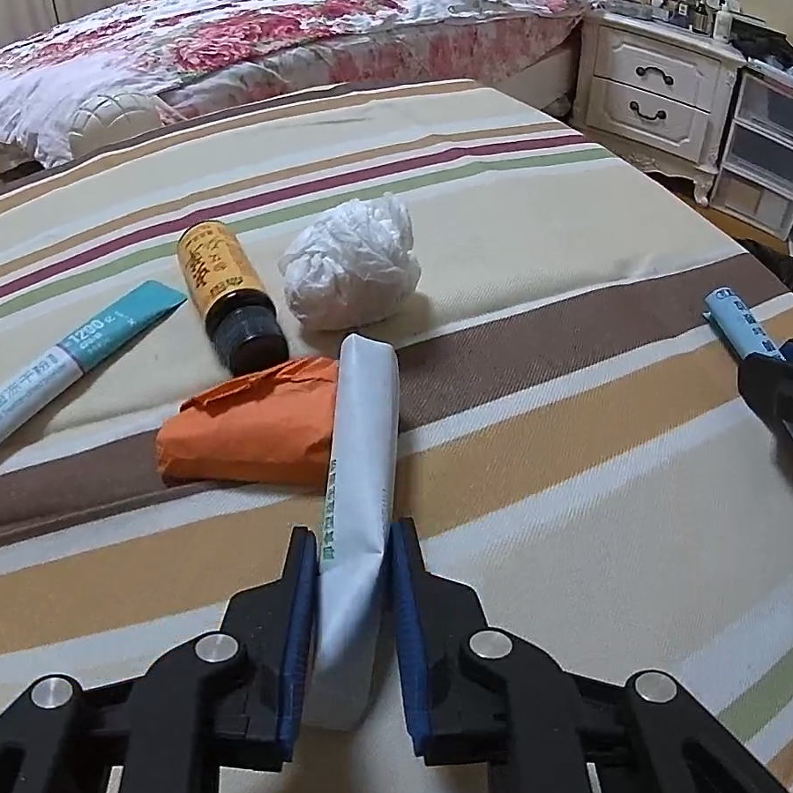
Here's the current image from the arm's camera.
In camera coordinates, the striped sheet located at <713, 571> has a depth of 4.4 in.
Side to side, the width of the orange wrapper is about 1.1 in.
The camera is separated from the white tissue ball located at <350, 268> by 6.0 in.
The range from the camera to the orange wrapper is 5.4 in.
